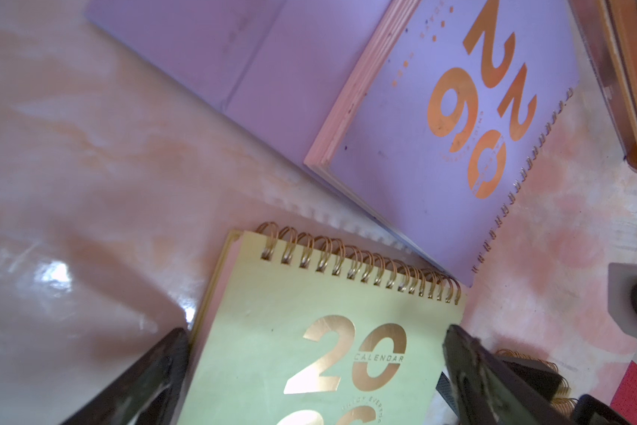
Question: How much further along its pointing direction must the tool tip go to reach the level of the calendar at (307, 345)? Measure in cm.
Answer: 0.7 centimetres

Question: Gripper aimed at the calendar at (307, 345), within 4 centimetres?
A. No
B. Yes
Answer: B

